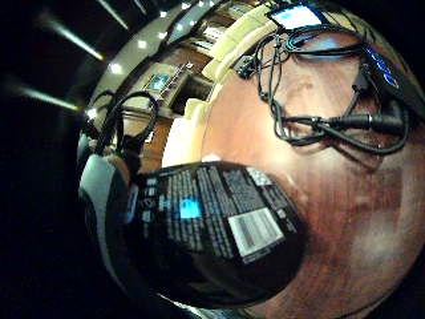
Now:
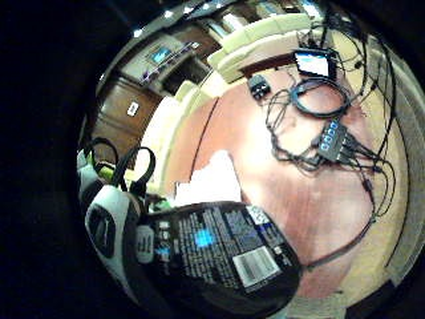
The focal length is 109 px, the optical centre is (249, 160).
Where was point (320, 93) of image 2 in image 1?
[324, 39]
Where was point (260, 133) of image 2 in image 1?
[261, 115]
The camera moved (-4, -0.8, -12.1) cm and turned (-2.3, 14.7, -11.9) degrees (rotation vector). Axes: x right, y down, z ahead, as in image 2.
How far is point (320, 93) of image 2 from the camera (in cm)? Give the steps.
Same point in image 1: (324, 39)
Lens distortion: too large to triangulate
Depth ≈ 22.4 cm
